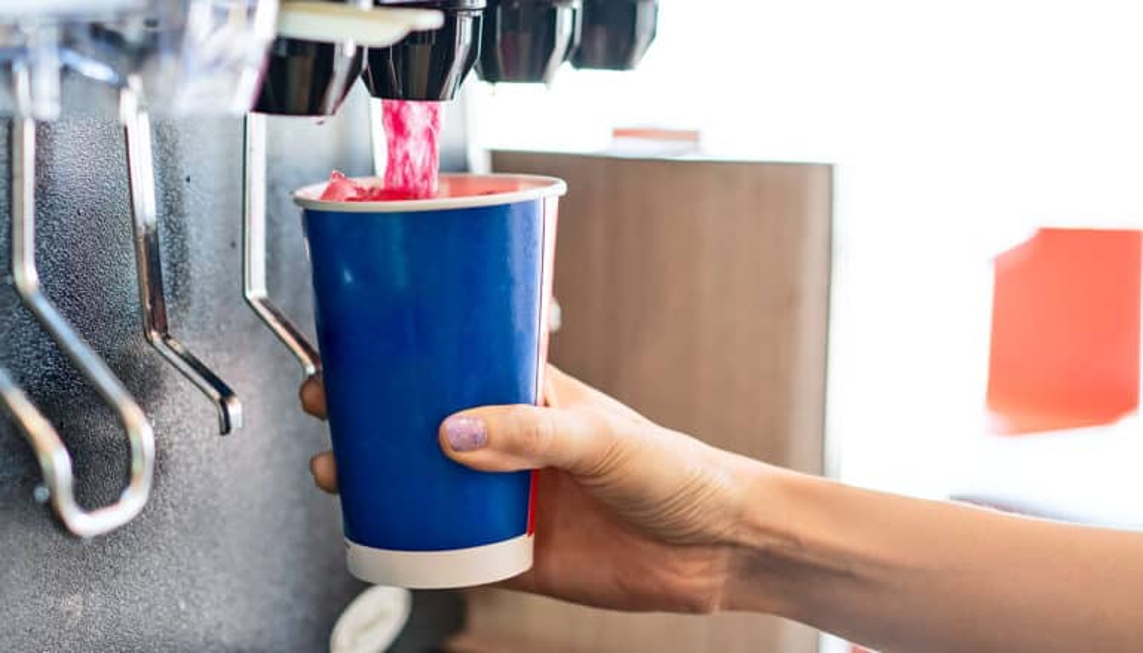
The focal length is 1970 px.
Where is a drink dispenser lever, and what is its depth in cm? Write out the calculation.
Pixel: (80, 358)
Opposite edges: (18, 69), (107, 532)
Apparent size = √((107 - 18)² + (532 - 69)²) = 471 px
Physical size ≈ 15.0 cm
Distance = focal length · physical size / apparent size = 1970 · 15.0 / 471 = 62.7 cm
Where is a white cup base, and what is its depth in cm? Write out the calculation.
Pixel: (440, 564)
Opposite edges: (349, 569), (530, 561)
Apparent size = √((530 - 349)² + (569 - 561)²) = 181 px
Physical size ≈ 6.4 cm
Distance = focal length · physical size / apparent size = 1970 · 6.4 / 181 = 69.7 cm
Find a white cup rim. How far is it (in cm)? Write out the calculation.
Pixel: (437, 204)
Opposite edges: (297, 204), (564, 189)
Apparent size = √((564 - 297)² + (204 - 189)²) = 267 px
Physical size ≈ 9.1 cm
Distance = focal length · physical size / apparent size = 1970 · 9.1 / 267 = 67.1 cm
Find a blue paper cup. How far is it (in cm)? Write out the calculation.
Pixel: (431, 365)
Opposite edges: (425, 588), (443, 175)
Apparent size = √((443 - 425)² + (588 - 175)²) = 413 px
Physical size ≈ 14.1 cm
Distance = focal length · physical size / apparent size = 1970 · 14.1 / 413 = 67.3 cm
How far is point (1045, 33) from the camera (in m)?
1.028
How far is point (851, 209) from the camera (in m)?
0.899
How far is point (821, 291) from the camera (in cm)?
91.0
